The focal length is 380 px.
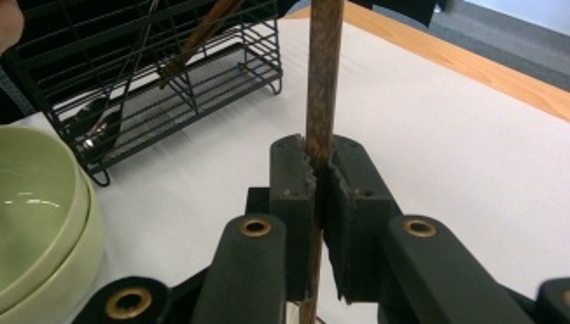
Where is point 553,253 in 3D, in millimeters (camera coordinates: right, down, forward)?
(184, 62, 265)

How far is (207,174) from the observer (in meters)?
0.330

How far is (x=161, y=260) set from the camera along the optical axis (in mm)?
275

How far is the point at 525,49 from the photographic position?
1.578m

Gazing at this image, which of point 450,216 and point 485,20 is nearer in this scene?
point 450,216

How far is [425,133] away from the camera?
1.149ft

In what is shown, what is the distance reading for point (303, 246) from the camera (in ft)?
0.250

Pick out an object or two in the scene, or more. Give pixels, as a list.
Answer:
- chopstick (327, 41)

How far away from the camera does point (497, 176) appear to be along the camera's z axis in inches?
12.30

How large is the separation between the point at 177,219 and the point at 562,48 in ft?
5.873

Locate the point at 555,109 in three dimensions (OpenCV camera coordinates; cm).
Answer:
(28.0, -5.4, 39.2)

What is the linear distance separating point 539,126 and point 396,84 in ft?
0.450

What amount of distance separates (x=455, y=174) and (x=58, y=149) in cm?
29.5

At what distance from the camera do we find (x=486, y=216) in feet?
0.943

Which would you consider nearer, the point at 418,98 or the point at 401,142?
the point at 401,142

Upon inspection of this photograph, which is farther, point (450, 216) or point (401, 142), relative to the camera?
point (401, 142)

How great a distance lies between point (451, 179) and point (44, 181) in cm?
30.7

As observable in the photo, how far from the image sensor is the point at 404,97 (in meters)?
0.389
